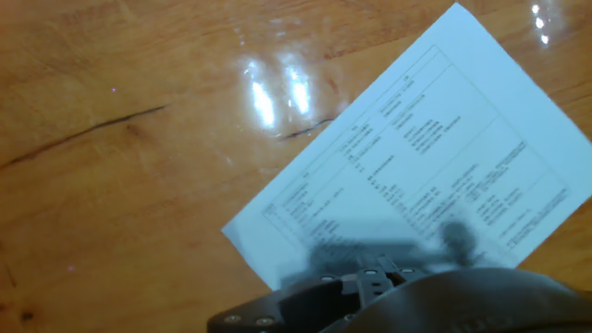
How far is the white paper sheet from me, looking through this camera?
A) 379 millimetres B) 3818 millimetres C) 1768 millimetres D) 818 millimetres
A
